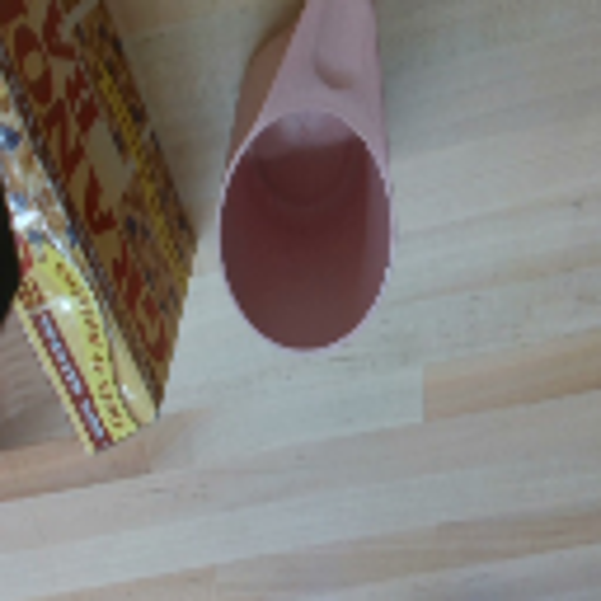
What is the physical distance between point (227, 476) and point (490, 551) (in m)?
0.206

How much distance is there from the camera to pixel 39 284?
23.9 cm

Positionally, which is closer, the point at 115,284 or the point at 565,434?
the point at 115,284

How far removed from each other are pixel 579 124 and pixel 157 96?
23.7 cm

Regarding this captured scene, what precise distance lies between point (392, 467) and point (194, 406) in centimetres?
14.4

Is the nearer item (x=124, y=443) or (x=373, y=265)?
(x=373, y=265)

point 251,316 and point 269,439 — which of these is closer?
point 251,316

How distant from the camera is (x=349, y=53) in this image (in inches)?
10.61

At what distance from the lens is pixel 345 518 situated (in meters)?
0.436

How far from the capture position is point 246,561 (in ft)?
1.476

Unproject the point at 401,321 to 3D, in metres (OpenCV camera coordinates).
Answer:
(0.065, 0.011, 0.376)

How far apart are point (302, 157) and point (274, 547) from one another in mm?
233

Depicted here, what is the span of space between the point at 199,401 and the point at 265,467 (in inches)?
2.43

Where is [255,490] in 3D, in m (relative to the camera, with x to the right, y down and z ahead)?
(-0.033, 0.105, 0.425)

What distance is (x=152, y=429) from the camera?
405 mm

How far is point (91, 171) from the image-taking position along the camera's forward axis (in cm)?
25.4

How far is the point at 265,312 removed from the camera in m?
0.267

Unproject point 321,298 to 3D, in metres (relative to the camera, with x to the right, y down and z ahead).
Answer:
(0.010, 0.000, 0.282)

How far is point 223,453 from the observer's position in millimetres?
413

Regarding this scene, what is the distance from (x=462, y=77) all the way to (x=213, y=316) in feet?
0.603

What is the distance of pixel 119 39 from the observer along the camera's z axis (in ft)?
1.008
